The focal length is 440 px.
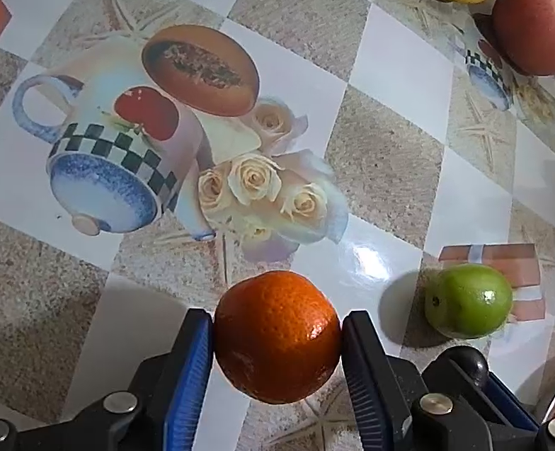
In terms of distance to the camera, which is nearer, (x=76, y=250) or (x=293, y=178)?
(x=76, y=250)

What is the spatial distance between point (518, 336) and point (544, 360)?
3.8 cm

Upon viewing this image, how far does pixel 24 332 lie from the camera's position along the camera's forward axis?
13.1cm

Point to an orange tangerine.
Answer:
[277, 336]

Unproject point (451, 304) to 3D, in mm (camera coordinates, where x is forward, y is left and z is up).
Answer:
(178, -76, -35)

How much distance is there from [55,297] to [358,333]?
10.4 centimetres

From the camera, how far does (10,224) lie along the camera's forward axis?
0.444 ft

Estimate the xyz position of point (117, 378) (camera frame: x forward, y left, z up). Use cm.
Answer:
(14.2, 5.7, -5.5)

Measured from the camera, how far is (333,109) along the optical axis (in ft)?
0.656

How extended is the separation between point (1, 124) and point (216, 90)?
0.297 ft

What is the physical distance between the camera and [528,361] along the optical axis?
9.21 inches

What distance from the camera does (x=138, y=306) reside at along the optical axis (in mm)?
151

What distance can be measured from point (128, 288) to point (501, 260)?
0.205m

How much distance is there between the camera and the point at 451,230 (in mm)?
219

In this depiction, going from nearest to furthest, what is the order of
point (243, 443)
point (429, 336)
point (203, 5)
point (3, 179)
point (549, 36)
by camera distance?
point (3, 179)
point (243, 443)
point (203, 5)
point (429, 336)
point (549, 36)

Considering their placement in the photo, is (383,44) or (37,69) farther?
(383,44)

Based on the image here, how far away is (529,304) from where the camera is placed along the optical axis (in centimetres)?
24.1

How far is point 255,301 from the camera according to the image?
113 millimetres
